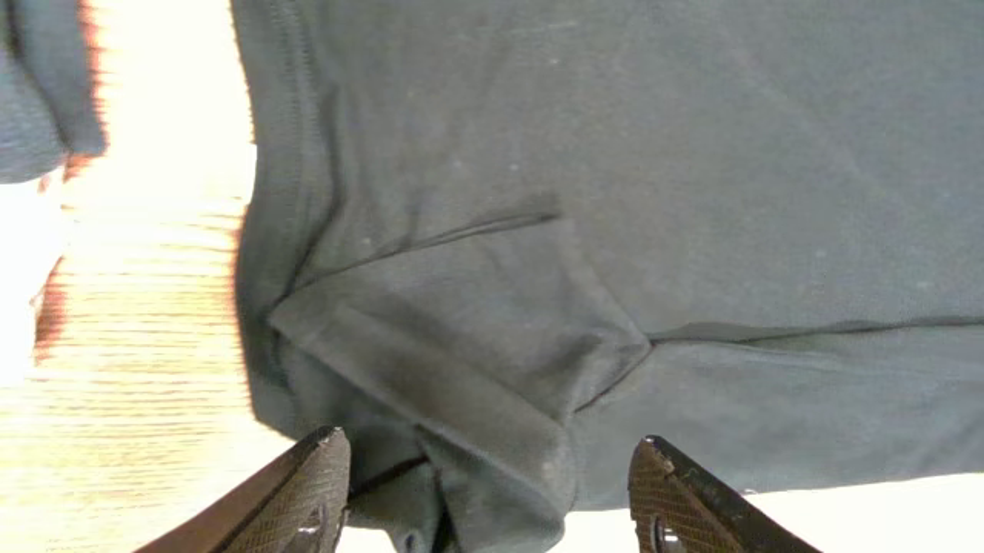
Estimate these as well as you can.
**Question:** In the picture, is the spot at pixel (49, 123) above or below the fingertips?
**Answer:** above

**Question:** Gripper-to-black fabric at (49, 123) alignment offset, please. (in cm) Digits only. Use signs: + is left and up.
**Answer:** 15.4, 4.5

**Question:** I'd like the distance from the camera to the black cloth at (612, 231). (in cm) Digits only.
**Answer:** 26.5

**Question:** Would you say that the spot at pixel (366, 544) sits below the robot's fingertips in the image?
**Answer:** yes

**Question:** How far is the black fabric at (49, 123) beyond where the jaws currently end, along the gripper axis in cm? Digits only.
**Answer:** 10.7

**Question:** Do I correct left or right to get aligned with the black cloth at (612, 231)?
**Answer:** right

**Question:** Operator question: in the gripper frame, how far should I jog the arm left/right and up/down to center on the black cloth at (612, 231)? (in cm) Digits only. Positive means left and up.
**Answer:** -6.3, -2.2

